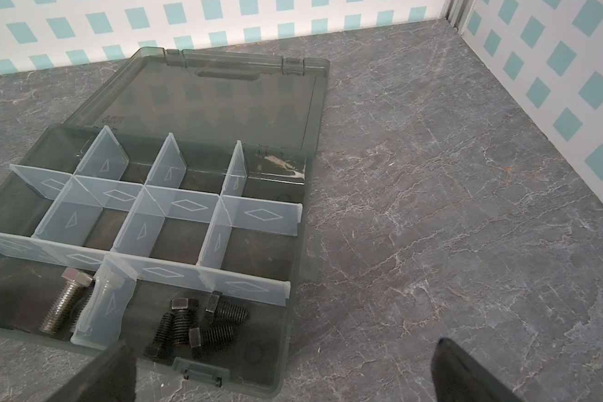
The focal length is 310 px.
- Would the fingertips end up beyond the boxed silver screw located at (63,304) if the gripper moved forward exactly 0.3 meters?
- yes
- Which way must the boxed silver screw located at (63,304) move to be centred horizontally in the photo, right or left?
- right
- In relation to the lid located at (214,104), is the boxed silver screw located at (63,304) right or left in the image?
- left
